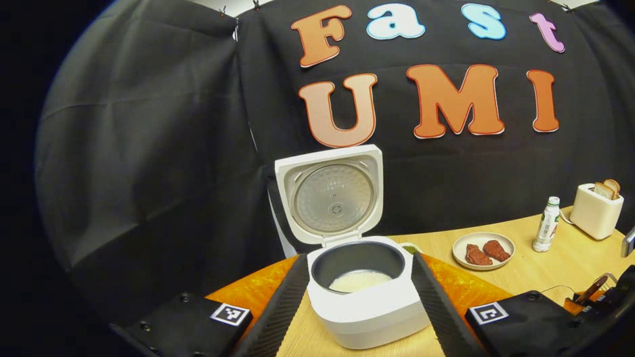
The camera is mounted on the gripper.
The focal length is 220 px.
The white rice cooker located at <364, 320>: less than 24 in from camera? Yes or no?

yes

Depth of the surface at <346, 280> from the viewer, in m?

0.506 m

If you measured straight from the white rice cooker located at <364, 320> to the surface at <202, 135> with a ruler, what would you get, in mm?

811 mm

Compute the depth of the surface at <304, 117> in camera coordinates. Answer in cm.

94.8 cm

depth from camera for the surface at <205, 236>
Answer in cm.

69.1 cm

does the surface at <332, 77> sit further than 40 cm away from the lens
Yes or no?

yes

